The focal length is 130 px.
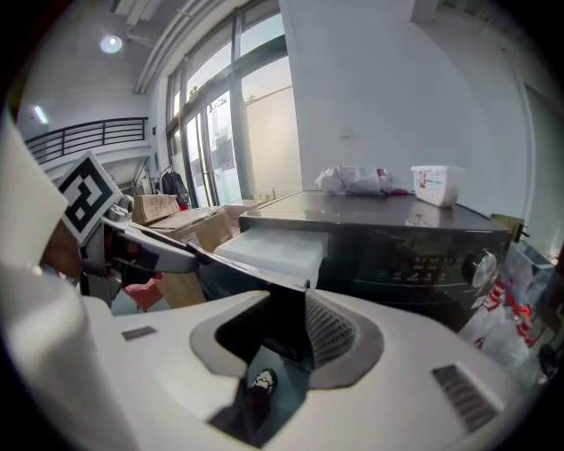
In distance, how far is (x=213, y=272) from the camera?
14.0 centimetres

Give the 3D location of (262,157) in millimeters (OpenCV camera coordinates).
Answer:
(-240, -818, 1501)

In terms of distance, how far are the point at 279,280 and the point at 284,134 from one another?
155.8cm

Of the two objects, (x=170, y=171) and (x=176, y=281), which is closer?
(x=176, y=281)

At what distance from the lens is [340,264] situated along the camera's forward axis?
197mm

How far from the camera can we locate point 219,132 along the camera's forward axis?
1.68 m

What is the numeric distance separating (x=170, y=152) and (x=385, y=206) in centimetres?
417.2

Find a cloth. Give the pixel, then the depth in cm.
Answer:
(357, 180), 38.0 cm

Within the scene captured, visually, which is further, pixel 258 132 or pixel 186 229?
pixel 258 132

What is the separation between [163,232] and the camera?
0.43m

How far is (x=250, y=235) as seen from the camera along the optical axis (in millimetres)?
272

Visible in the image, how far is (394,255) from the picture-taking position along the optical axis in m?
0.15

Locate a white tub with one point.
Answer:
[437,186]

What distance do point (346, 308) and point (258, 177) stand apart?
5.659ft

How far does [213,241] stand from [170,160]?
3606mm

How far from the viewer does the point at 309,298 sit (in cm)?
9.4

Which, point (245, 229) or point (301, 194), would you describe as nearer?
point (245, 229)

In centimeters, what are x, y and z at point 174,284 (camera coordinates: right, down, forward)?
(-54.4, 29.9, 54.6)

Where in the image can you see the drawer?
(273, 251)

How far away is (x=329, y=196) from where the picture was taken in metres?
0.41
